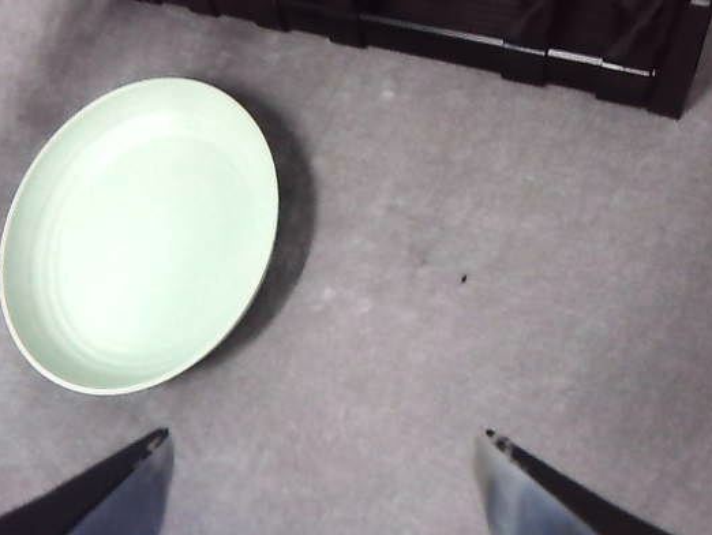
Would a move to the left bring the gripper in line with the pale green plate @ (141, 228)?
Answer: Yes.
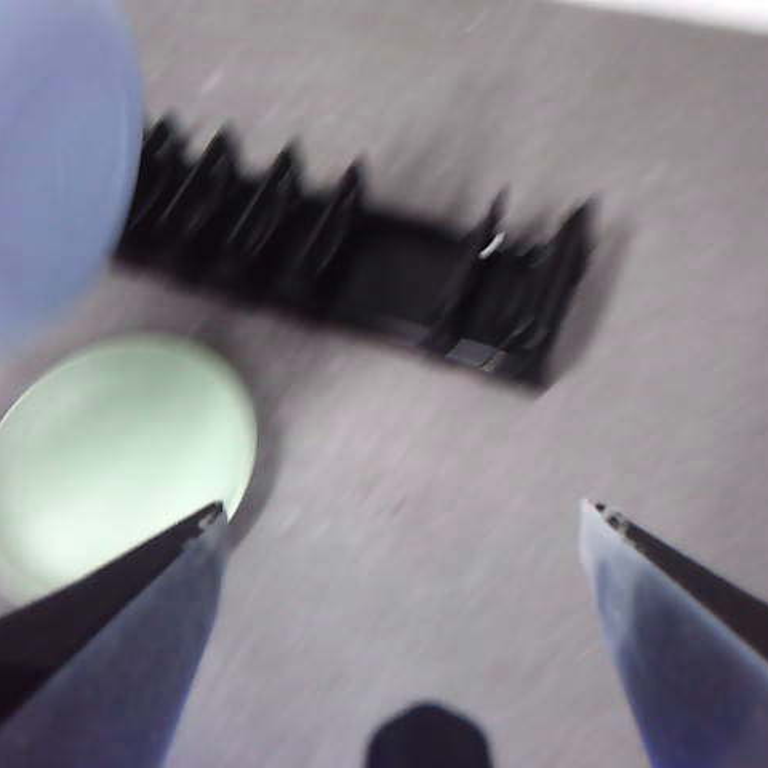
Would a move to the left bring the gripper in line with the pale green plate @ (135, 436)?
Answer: Yes.
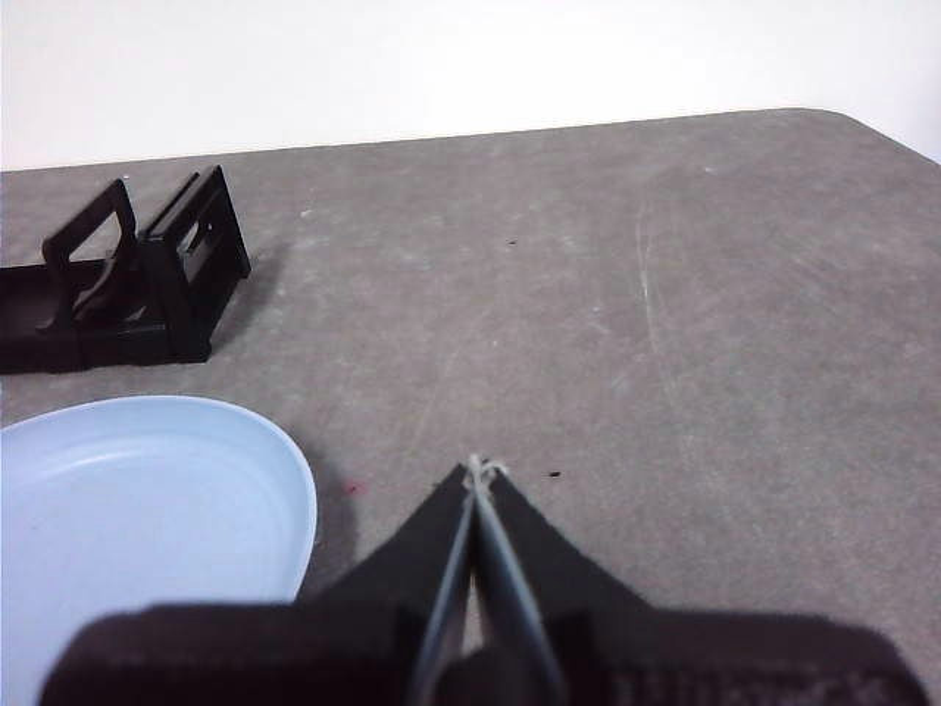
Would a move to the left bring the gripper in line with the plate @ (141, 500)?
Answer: Yes.
